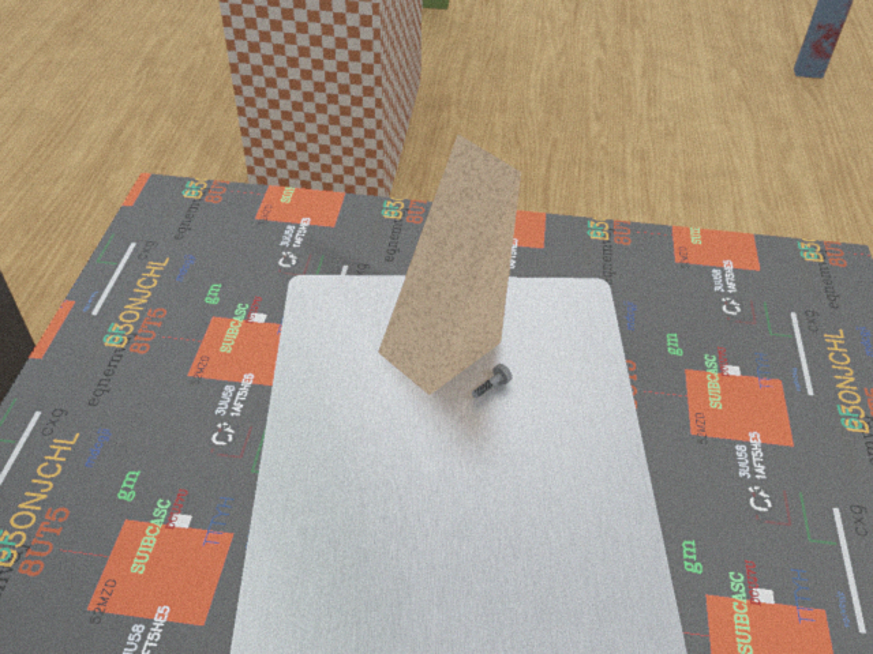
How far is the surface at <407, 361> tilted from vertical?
about 26 degrees
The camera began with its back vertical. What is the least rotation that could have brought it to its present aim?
about 47 degrees
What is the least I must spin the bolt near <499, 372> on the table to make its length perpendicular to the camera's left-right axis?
about 45 degrees
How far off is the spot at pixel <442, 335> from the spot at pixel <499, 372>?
about 2.0 in
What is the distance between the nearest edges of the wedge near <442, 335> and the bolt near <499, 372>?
about 0.7 in
